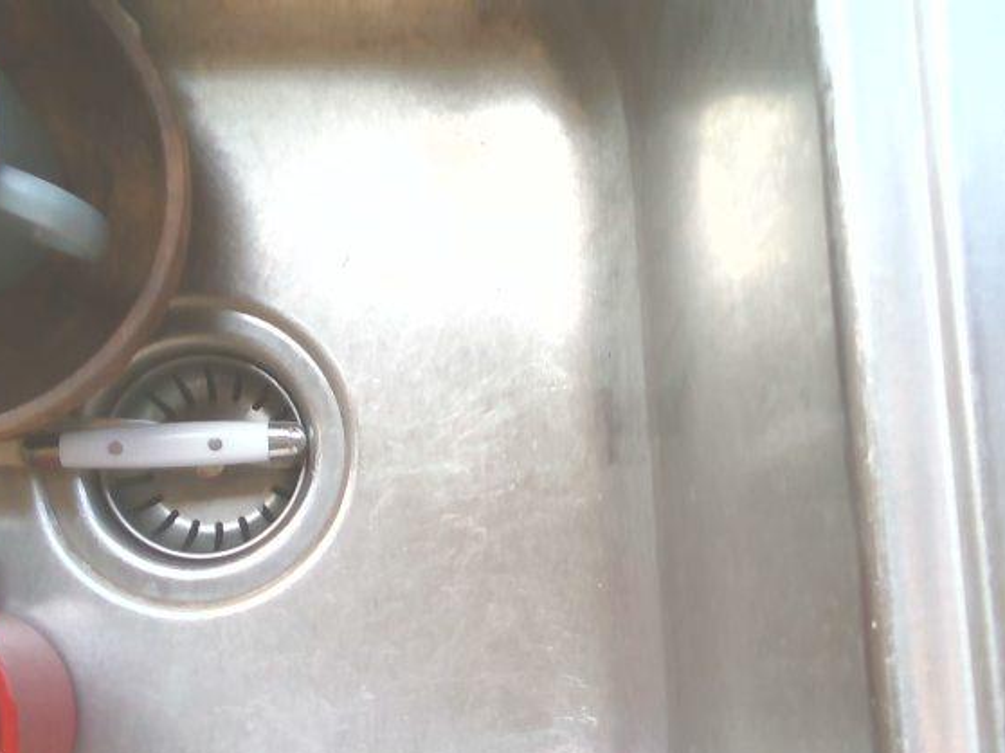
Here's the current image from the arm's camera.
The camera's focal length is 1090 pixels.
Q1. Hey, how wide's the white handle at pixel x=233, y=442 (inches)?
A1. 0.6in

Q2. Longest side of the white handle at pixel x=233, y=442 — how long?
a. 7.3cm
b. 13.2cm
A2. a

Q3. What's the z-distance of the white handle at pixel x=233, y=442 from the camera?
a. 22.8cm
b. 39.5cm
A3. b

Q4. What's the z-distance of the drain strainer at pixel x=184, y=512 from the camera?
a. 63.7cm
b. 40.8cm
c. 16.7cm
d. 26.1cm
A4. b

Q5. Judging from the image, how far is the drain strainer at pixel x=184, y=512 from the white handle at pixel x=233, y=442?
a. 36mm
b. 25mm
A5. a

